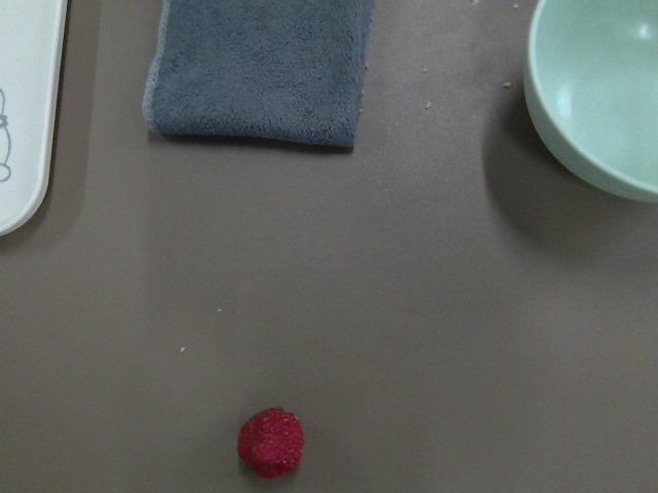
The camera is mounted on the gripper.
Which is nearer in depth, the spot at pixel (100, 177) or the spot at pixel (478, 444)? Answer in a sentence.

That would be the spot at pixel (478, 444).

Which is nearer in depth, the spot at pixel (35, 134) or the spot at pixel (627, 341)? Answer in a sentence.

That would be the spot at pixel (627, 341).

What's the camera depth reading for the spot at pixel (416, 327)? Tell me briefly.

10.0 in or so.

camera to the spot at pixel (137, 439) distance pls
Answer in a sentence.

That's 10.0 in.

